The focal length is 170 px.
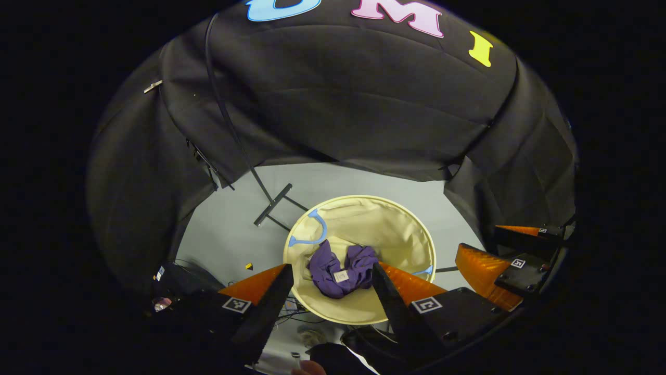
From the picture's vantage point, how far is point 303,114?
0.64m

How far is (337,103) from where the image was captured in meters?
0.58

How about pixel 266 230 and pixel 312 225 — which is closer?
pixel 312 225

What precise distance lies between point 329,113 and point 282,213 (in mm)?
593

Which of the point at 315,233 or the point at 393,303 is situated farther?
the point at 315,233

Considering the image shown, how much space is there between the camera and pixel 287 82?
499mm

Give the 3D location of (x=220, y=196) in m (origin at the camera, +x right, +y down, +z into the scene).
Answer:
(-0.758, 0.043, 0.936)

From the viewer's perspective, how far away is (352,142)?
0.76m

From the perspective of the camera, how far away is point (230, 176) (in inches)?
37.11

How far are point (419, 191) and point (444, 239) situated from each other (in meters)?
0.34

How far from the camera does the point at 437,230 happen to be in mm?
725

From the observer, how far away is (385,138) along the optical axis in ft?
2.35

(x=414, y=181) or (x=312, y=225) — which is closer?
(x=312, y=225)

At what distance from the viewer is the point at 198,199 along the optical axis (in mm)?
903

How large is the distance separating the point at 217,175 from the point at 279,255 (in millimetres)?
696

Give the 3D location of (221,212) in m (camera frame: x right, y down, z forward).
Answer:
(-0.705, 0.156, 0.869)

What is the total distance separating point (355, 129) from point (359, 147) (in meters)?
0.11
